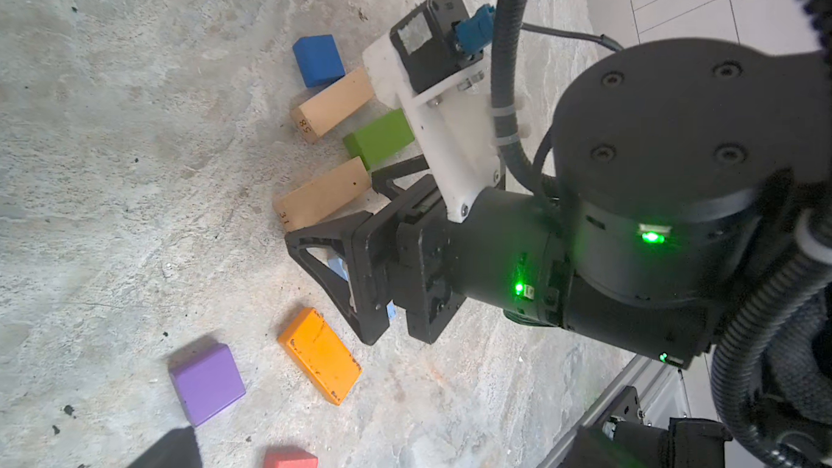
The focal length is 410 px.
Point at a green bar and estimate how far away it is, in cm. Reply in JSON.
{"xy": [378, 141], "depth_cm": 32.8}
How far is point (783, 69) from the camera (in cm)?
11.1
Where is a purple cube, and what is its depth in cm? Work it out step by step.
Location: (208, 382)
Opposite edges: (195, 359), (222, 409)
Apparent size = √((222 − 195)² + (409 − 359)²) = 57 px
True size ≈ 3.0 cm
Depth = focal length × true size / apparent size = 410 × 3.0 / 57 = 21.6 cm
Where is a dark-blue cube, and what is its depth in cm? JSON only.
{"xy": [317, 57], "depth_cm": 30.0}
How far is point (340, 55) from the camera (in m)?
0.312
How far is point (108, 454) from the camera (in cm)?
20.1
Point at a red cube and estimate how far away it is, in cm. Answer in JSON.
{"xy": [289, 466], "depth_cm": 24.6}
